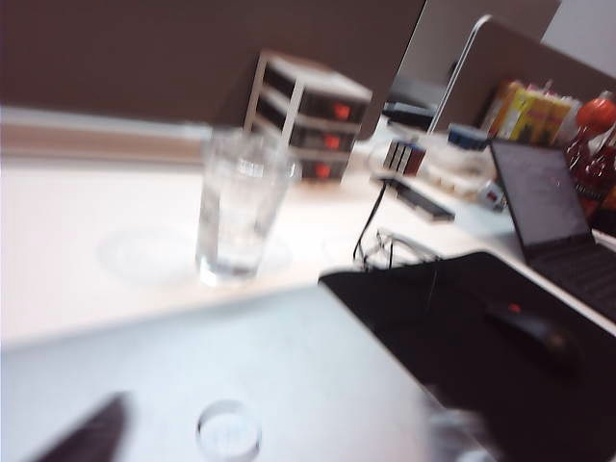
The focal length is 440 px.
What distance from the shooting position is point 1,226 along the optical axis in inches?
15.68

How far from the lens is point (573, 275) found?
0.68 metres

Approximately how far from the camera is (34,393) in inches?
9.98

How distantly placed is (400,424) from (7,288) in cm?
31.6

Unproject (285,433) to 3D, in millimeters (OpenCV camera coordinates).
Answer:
(-20, 129, 281)

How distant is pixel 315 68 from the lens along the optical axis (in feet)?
2.46

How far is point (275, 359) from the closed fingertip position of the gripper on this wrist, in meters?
0.25

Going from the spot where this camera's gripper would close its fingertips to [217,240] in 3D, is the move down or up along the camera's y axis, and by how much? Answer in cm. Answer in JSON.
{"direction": "up", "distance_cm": 3.0}

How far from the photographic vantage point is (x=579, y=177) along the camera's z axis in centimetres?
91.6

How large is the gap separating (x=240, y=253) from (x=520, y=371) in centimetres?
30.0

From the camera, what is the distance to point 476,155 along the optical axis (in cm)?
95.2

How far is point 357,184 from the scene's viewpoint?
2.616 ft

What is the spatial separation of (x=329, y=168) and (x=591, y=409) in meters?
0.48

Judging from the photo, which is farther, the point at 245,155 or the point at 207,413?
the point at 245,155

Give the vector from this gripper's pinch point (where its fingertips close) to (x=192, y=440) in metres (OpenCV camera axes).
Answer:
(-0.064, 0.085, 0.164)

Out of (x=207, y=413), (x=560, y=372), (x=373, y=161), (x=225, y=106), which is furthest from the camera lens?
(x=373, y=161)

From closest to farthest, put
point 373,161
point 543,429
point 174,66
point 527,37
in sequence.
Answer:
1. point 543,429
2. point 174,66
3. point 373,161
4. point 527,37

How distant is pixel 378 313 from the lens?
450 millimetres

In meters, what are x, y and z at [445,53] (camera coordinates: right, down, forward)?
(0.378, -0.524, 1.287)

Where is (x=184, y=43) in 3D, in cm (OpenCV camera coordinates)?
(-19.4, -27.7, 64.7)

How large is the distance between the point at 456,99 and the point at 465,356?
0.80 metres

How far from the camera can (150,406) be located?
0.883ft

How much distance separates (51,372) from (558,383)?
441mm

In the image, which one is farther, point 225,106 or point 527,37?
point 527,37

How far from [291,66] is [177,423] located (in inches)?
22.55

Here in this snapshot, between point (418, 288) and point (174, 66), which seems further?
point (174, 66)

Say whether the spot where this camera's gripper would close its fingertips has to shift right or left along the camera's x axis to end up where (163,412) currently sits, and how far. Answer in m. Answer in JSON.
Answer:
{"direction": "left", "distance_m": 0.084}
